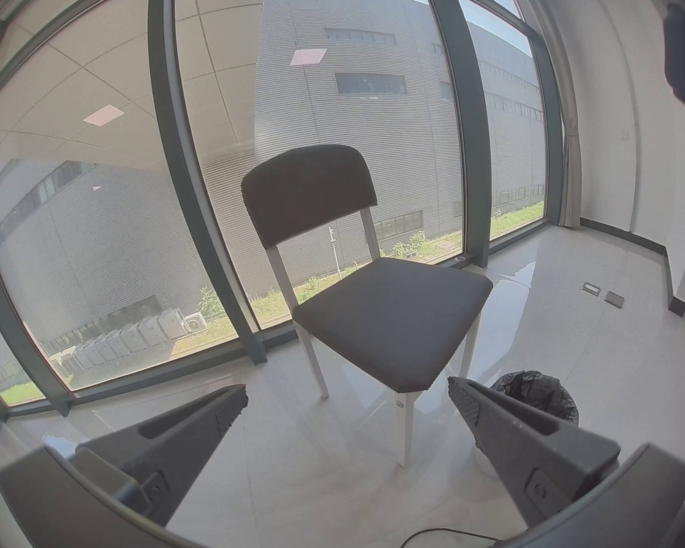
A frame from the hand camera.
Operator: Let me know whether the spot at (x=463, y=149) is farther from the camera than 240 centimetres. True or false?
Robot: false
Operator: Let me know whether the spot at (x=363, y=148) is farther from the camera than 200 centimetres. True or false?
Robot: false
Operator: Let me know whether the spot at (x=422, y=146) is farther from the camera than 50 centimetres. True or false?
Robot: true
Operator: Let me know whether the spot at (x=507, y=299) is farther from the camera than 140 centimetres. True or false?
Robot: false
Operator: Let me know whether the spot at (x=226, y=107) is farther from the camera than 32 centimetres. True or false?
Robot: true
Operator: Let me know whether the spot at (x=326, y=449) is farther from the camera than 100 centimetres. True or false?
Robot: false
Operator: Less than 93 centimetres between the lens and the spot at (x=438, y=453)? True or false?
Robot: true
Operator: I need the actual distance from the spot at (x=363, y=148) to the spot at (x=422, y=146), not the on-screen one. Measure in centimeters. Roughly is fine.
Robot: 38 centimetres
